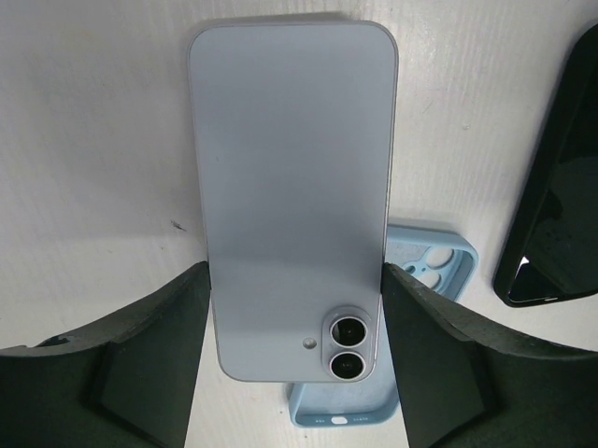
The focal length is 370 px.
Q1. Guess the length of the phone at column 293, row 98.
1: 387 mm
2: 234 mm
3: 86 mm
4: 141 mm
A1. 4

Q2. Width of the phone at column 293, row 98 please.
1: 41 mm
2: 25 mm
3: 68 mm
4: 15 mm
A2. 3

